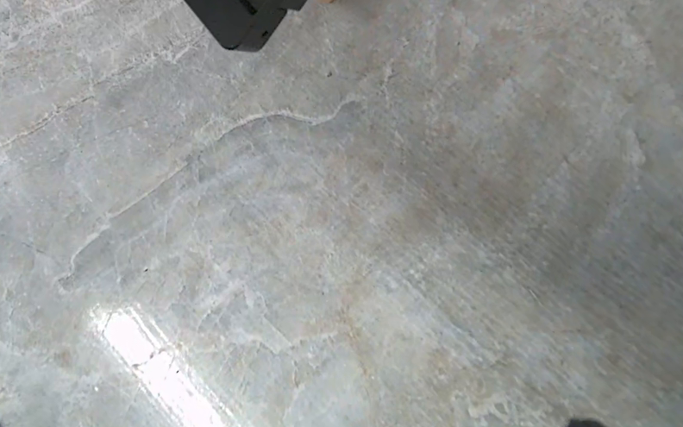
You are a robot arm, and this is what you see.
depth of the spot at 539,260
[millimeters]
260 mm
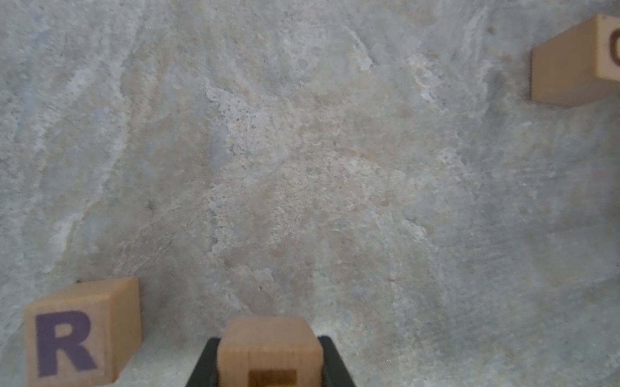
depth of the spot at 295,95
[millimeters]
142 mm
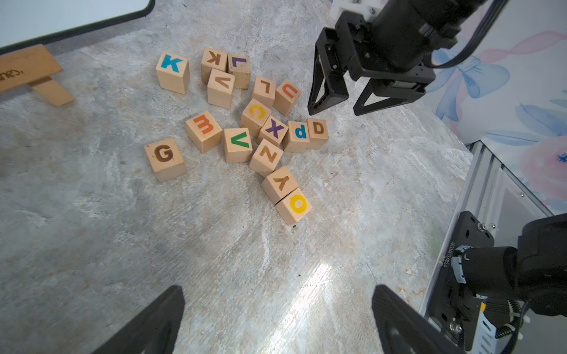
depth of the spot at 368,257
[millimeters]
275 mm
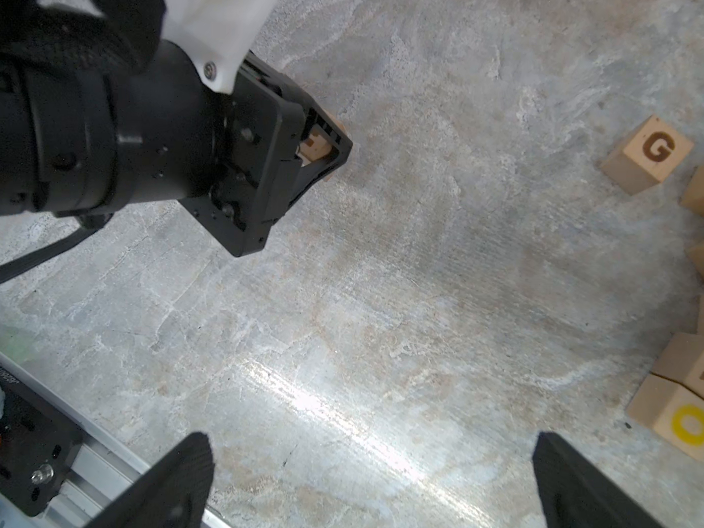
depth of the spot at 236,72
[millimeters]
126 mm
